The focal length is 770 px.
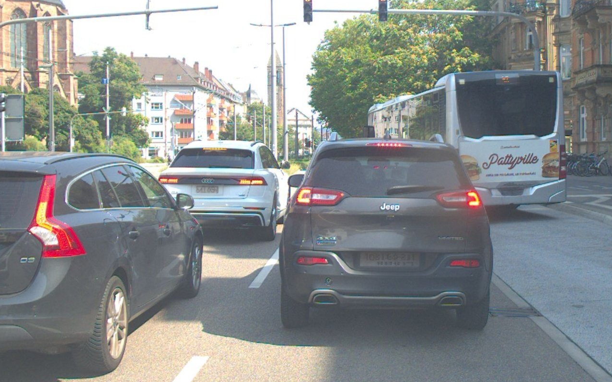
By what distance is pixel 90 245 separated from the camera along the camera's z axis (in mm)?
4934

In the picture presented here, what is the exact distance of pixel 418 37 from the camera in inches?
2461

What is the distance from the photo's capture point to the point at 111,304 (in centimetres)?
520

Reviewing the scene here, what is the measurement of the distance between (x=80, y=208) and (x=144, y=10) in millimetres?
19756

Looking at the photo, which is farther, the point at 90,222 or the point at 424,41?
the point at 424,41

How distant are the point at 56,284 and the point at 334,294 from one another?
217 centimetres

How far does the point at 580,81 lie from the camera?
41020mm

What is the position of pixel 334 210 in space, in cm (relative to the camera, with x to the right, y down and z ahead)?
(23, 15, 614)

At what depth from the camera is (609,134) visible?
39.5 m

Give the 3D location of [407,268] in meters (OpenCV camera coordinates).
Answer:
(0.81, 0.59, 6.15)

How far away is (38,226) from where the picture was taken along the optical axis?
4.93 meters

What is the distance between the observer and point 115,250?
5.33 metres

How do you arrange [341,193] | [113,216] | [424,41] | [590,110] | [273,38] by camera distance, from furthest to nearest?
1. [424,41]
2. [273,38]
3. [590,110]
4. [341,193]
5. [113,216]

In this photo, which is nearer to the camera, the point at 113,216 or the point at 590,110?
the point at 113,216

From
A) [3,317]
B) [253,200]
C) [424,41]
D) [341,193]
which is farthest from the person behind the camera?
[424,41]

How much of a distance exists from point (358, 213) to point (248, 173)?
265 inches

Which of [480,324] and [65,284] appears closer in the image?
[65,284]

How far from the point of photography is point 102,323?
16.3 ft

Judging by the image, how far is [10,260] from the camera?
15.8 ft

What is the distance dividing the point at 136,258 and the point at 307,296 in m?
1.51

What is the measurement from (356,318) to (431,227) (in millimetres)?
891

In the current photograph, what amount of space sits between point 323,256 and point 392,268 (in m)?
0.56

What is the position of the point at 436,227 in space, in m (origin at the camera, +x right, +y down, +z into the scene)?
(1.03, 0.28, 6.07)
